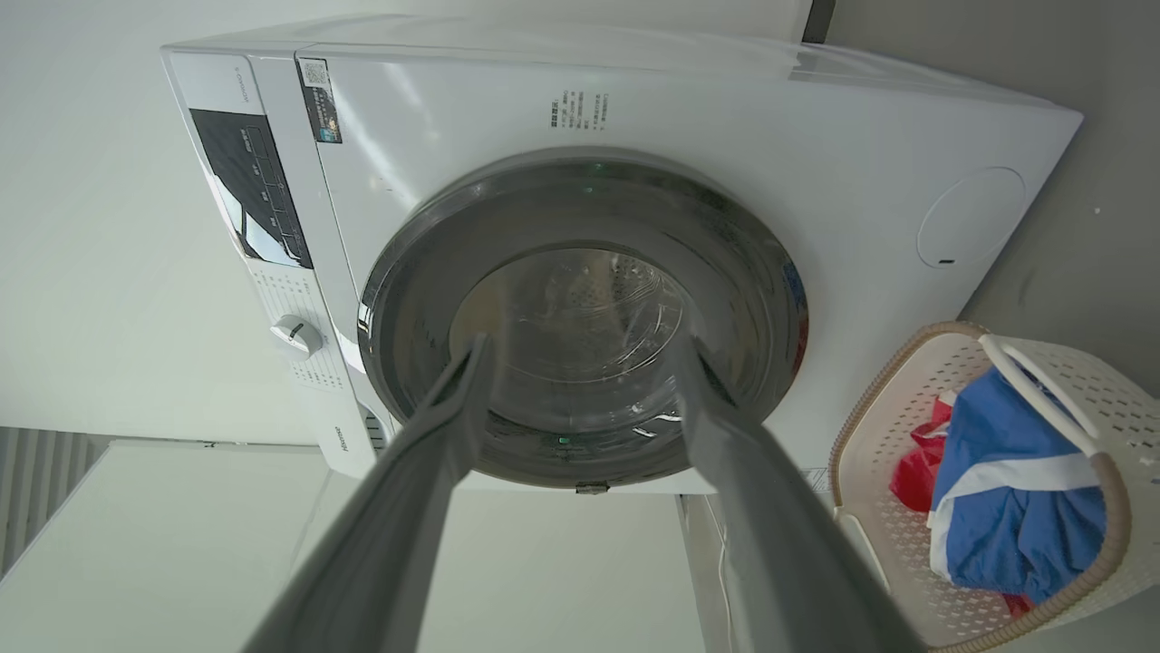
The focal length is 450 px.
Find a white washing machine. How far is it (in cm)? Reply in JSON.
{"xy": [577, 189], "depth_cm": 36.2}
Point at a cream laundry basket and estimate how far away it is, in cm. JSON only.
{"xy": [961, 619], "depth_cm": 42.7}
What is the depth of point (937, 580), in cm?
46.6
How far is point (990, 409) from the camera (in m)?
0.375
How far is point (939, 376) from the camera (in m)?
0.465
